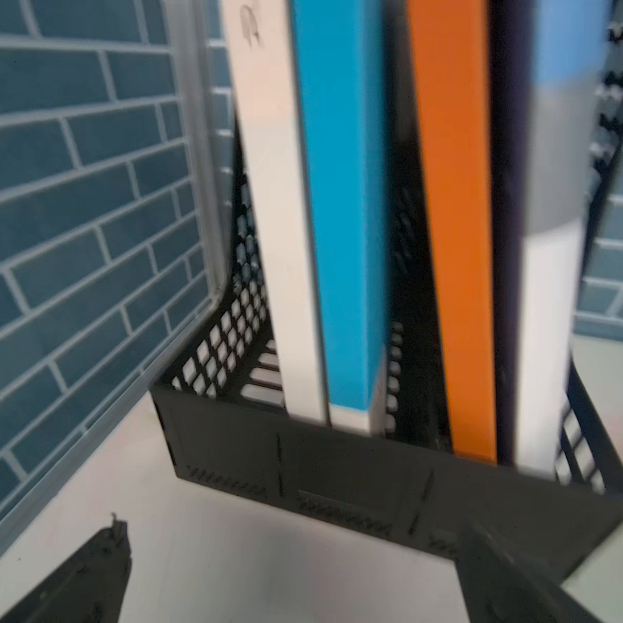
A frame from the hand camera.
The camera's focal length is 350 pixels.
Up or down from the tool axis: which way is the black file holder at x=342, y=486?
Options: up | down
down
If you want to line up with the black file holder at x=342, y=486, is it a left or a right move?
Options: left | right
right
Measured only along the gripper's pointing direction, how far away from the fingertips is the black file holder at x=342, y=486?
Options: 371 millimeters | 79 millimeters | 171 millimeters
79 millimeters
